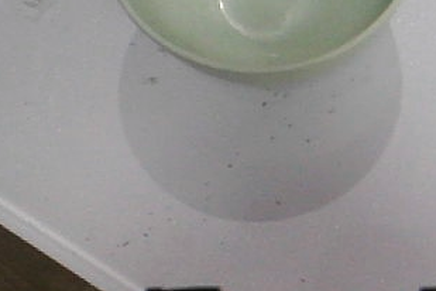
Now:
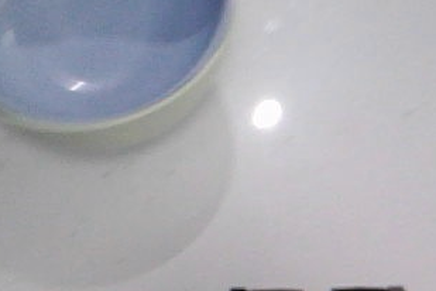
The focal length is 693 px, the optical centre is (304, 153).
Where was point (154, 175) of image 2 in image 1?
[313, 109]
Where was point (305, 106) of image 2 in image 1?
out of view
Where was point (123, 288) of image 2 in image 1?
[275, 231]
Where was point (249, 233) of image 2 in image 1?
[410, 188]
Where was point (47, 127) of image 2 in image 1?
[214, 60]
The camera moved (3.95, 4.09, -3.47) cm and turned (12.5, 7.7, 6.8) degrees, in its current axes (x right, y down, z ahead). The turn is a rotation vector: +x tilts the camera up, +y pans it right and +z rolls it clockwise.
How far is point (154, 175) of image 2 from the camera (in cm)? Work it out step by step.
In image 1: (313, 109)
Lens distortion: small
With the camera's turn undone = (313, 109) rotated by (-12.5, -7.7, -6.8) degrees = (223, 266)
Shift in y = 266 - 175 = 91 px
Pixels from centre = 266 - 153 = 113 px
Depth = (focal length × move down - pixels from centre × move ahead) / shift = (693 × 4.09 - 113 × (-3.47)) / 91 = (2834.37 - (-392.11)) / 91 = 3226.48 / 91 = 35.5 cm
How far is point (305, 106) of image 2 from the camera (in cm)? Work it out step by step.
In image 1: out of view, so can't triangulate
Depth ≈ 38.0 cm
